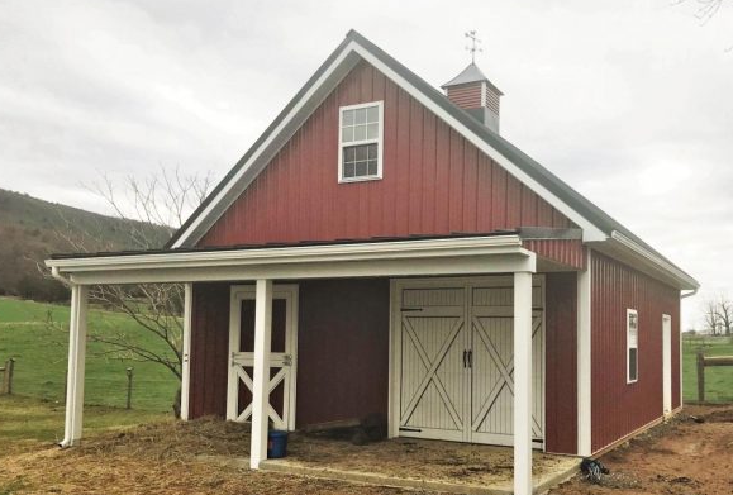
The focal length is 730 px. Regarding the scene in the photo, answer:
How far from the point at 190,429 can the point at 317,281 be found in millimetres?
3260

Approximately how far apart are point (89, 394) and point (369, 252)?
15.9 m

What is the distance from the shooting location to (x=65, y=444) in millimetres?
11635

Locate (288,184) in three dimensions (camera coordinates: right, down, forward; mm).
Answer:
(-1384, -1117, 12872)

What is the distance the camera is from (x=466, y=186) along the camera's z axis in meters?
11.1

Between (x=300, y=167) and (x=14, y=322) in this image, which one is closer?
(x=300, y=167)

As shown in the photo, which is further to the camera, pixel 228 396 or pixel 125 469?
pixel 228 396

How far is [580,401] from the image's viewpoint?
1025 centimetres

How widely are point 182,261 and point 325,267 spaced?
2437 mm

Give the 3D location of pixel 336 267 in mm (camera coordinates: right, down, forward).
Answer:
(-393, 262, 9440)

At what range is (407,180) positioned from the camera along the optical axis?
11.6 meters

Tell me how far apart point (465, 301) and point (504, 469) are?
121 inches

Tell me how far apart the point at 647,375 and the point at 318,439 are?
7.07 meters

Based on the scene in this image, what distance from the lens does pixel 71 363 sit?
1191cm

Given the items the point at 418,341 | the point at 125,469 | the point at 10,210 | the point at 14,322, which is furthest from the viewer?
the point at 10,210

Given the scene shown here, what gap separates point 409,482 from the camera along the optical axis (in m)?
8.42

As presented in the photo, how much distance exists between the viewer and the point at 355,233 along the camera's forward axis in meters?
12.0

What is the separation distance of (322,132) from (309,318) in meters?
3.27

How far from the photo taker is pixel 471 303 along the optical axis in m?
11.5

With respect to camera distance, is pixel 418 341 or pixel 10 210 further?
pixel 10 210

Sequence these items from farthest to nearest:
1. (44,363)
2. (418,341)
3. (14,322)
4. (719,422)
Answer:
(14,322) > (44,363) > (719,422) > (418,341)

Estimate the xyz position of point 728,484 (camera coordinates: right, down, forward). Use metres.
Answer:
(4.59, 3.00, 9.21)

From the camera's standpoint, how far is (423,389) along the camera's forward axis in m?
11.8
